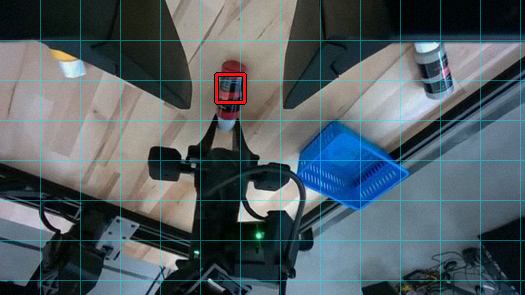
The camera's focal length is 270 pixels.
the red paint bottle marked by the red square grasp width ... 1.3 inches
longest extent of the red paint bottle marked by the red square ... 3.9 inches
